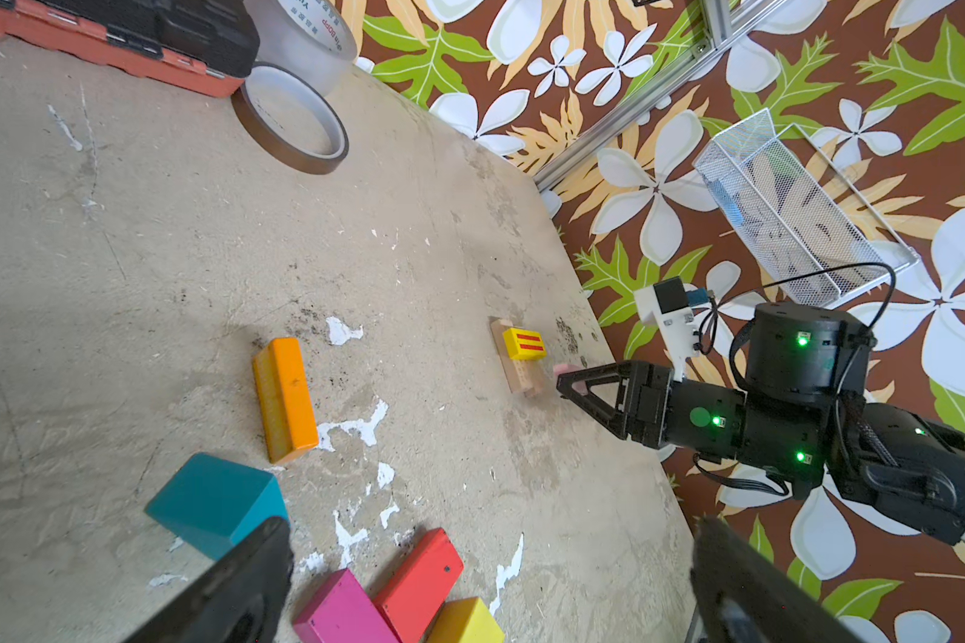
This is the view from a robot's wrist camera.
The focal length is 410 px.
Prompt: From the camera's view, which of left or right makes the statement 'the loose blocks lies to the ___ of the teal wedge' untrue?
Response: Left

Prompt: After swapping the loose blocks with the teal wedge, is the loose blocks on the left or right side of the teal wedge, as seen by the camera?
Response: Left

